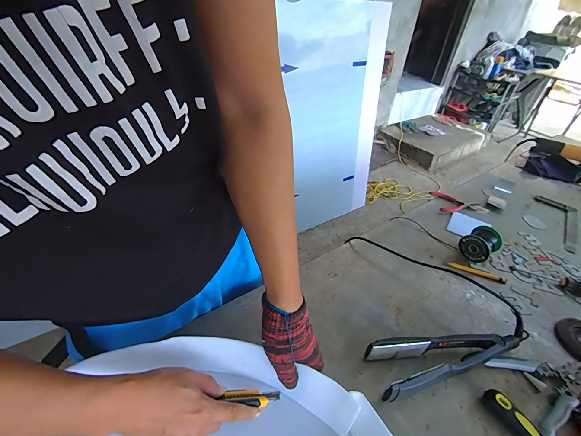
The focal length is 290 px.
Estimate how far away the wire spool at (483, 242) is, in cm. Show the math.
Opposite edges: (464, 257), (496, 230)
Actual size across the view ≈ 10.3 cm
Apparent size = sqrt((496 - 464)^2 + (257 - 230)^2) = 42 px
Depth = focal length * actual size / apparent size = 290 * 10.3 / 42 = 71.1 cm
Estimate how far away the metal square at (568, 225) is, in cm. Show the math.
Opposite edges: (539, 195), (575, 253)
Actual size across the view ≈ 20.5 cm
Apparent size = sqrt((575 - 539)^2 + (253 - 195)^2) = 68 px
Depth = focal length * actual size / apparent size = 290 * 20.5 / 68 = 87.4 cm
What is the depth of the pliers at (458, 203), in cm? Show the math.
Opposite edges: (428, 193), (488, 211)
Actual size across the view ≈ 19.1 cm
Apparent size = sqrt((488 - 428)^2 + (211 - 193)^2) = 63 px
Depth = focal length * actual size / apparent size = 290 * 19.1 / 63 = 87.9 cm
